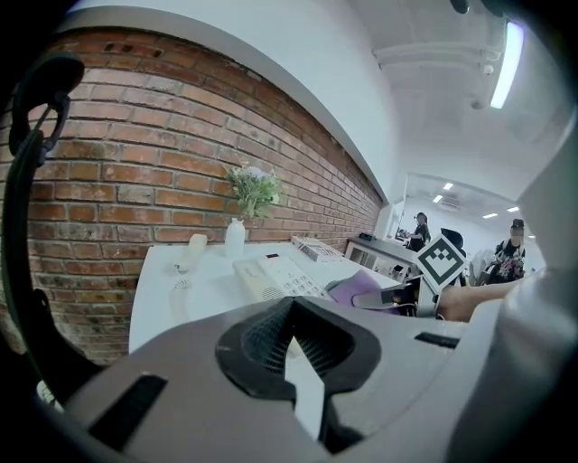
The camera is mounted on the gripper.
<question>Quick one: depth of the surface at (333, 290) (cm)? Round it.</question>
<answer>26 centimetres.</answer>
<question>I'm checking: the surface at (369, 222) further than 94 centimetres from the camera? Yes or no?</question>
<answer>Yes.</answer>
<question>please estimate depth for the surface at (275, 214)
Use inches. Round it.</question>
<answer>26 inches.</answer>
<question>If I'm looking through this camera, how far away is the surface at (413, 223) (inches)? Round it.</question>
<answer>164 inches.</answer>
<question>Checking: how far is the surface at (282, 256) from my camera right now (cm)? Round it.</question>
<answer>36 centimetres.</answer>
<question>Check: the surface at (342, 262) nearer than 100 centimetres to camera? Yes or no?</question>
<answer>Yes.</answer>
